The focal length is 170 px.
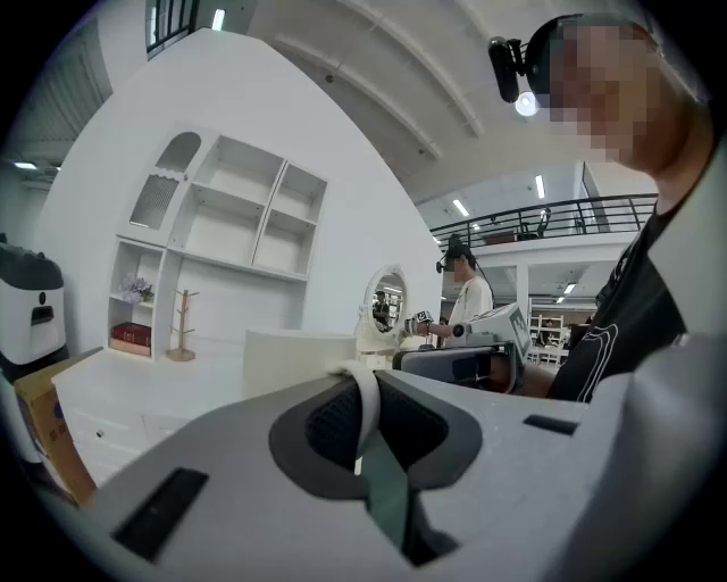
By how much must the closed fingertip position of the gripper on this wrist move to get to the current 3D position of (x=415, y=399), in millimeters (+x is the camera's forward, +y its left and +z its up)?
(-41, -15, 3)

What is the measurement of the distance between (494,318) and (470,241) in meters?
4.462

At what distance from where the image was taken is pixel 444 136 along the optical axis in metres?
3.328

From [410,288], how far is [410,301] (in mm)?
147

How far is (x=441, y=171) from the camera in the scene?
407.1 centimetres

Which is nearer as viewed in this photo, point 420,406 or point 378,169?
point 420,406

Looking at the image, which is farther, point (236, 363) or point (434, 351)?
point (236, 363)

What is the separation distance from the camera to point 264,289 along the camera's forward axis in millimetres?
940

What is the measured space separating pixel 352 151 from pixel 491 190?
14.822 feet

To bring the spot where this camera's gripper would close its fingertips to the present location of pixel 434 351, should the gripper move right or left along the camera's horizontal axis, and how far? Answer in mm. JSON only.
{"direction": "right", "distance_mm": 54}

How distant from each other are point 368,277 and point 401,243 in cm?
57.8

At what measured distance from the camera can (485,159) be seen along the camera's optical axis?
321.1 cm

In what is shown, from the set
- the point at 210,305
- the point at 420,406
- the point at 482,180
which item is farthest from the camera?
the point at 482,180

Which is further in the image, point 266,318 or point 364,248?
point 364,248

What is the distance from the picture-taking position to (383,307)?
1.547 m

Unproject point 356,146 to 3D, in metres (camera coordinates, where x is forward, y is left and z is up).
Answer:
(1.389, 0.088, 1.398)

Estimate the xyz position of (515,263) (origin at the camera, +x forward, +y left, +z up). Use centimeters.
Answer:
(274.0, -296.5, 51.3)

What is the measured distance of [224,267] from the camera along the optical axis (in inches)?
31.64

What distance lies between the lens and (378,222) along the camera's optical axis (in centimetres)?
153.1

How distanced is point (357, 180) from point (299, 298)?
1175 mm

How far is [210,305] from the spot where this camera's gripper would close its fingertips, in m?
1.074

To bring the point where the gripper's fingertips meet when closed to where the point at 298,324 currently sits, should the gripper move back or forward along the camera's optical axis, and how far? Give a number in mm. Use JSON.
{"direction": "forward", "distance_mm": 771}

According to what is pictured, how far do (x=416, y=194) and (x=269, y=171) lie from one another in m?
4.849

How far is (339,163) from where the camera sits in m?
1.273

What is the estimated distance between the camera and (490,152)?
120.79 inches

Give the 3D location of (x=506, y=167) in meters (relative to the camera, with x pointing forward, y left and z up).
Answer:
(2.935, -3.425, 2.957)

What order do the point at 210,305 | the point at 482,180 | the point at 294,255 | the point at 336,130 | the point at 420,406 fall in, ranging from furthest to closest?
1. the point at 482,180
2. the point at 336,130
3. the point at 294,255
4. the point at 210,305
5. the point at 420,406
